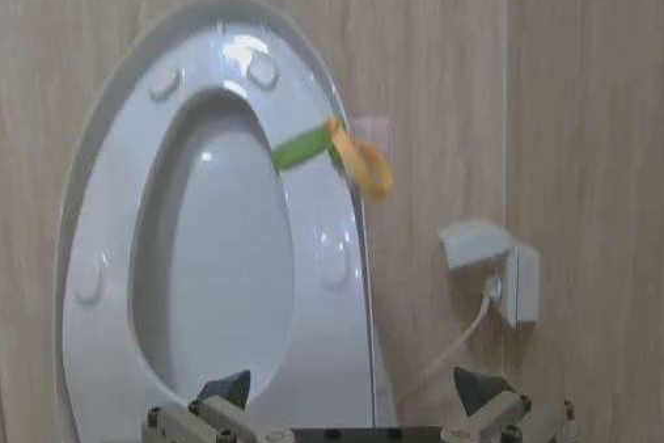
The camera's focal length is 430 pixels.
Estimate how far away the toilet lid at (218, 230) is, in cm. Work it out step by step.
Real size ≈ 38.1 cm
Edges: (59, 242), (360, 220)
Apparent size = √((360 − 59)² + (242 − 220)²) = 302 px
Distance from the camera = focal length × real size / apparent size = 430 × 38.1 / 302 = 54.2 cm
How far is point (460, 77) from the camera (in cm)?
83.4
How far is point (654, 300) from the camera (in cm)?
45.3
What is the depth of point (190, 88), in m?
0.56
